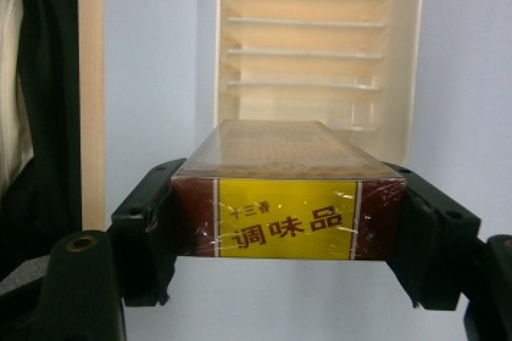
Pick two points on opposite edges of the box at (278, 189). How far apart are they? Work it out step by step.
True size ≈ 5.8 cm
Opposite edges: (173, 187), (401, 192)
Size in the image = √((401 − 173)² + (192 − 187)²) = 228 px
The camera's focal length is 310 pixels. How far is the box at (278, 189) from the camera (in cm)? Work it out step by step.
Distance = focal length × true size / size in the image = 310 × 5.8 / 228 = 7.9 cm
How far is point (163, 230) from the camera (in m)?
0.077
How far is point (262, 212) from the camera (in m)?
0.080
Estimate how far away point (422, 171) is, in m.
0.318
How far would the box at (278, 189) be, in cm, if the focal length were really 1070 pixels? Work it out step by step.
Distance = focal length × true size / size in the image = 1070 × 5.8 / 228 = 27.2 cm
